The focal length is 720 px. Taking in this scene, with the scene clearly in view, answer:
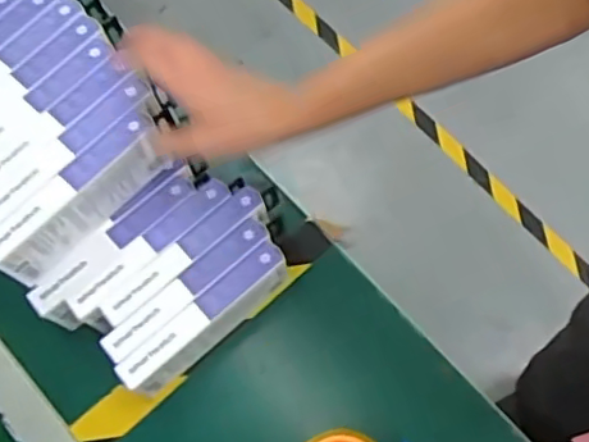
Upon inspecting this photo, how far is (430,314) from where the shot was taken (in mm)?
1568

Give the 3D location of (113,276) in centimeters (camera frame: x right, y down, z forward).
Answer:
(-16.2, 5.0, 68.6)

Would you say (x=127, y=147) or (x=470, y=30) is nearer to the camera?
(x=470, y=30)

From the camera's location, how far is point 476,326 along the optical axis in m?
1.558

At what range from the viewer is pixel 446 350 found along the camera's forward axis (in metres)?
1.532

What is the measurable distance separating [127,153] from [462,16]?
12.51 inches

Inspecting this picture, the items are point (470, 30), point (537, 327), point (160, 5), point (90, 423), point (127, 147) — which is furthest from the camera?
point (160, 5)

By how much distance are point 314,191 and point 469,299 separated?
421mm

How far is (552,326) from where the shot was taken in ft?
5.083

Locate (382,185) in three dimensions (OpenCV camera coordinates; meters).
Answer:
(0.202, -0.082, 1.633)

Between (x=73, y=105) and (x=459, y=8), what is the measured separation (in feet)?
1.193

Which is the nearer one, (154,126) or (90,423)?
(154,126)

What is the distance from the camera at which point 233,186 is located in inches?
28.11

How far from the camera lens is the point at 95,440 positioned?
71.2cm

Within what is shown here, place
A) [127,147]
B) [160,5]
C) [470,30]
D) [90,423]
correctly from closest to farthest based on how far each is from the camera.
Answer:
[470,30] < [127,147] < [90,423] < [160,5]

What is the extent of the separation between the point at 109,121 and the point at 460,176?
44.18 inches

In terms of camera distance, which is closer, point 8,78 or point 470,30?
point 470,30

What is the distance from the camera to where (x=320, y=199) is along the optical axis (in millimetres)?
1606

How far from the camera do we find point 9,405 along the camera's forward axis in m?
0.733

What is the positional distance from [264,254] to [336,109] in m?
0.182

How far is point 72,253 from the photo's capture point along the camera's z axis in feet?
2.286

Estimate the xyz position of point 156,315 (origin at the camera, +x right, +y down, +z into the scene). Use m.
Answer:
(-0.121, 0.084, 0.670)

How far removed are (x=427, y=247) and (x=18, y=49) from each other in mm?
1105
